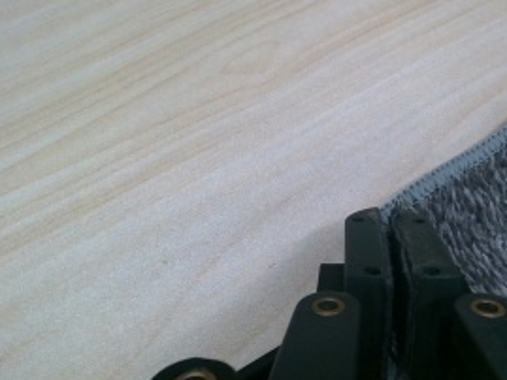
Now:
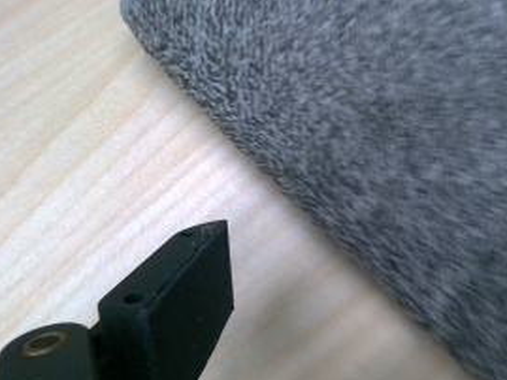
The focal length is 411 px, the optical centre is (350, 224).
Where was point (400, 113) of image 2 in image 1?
out of view
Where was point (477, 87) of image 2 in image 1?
out of view
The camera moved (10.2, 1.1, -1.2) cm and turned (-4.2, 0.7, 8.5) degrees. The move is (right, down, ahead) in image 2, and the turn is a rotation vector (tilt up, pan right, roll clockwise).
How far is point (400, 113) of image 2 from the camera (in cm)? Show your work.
Match in image 1: out of view, so can't triangulate
Estimated depth ≈ 11.1 cm
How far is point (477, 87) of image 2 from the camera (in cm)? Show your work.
Match in image 1: out of view, so can't triangulate
Estimated depth ≈ 11.4 cm
